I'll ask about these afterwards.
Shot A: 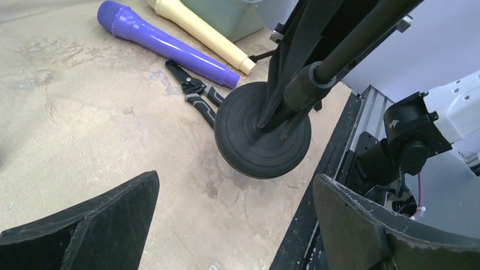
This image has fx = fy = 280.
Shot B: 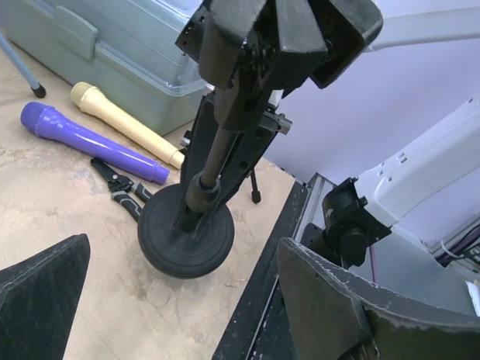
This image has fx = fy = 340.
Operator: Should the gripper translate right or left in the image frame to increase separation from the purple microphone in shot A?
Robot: right
